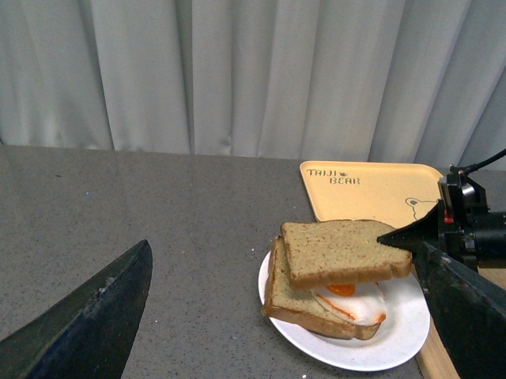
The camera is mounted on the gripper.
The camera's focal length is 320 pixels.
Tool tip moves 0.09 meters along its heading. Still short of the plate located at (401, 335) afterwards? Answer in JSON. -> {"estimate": true}
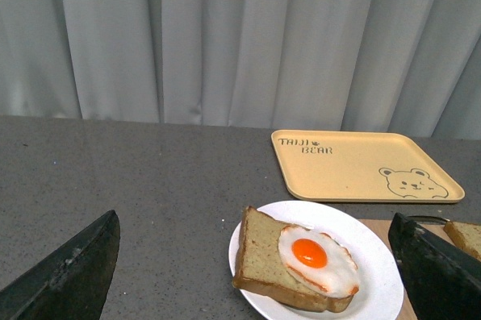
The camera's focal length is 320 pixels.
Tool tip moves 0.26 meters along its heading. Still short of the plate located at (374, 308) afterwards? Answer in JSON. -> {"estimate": false}
